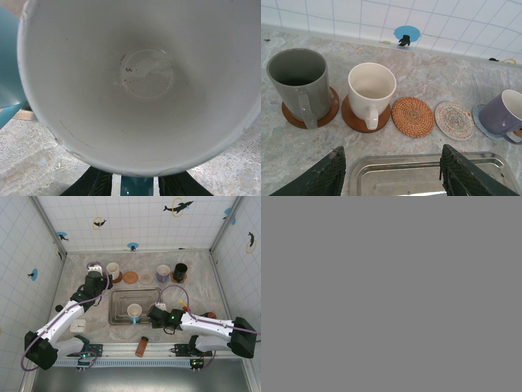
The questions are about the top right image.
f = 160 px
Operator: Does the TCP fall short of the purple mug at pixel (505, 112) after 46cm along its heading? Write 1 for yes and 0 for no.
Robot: 0
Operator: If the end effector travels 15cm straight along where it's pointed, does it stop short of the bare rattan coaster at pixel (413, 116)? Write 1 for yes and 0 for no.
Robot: 1
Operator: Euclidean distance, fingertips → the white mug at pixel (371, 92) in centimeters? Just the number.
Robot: 24.8
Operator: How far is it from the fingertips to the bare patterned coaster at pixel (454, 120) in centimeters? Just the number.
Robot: 34.4
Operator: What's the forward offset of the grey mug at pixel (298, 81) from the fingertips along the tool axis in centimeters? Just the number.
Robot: 20.6
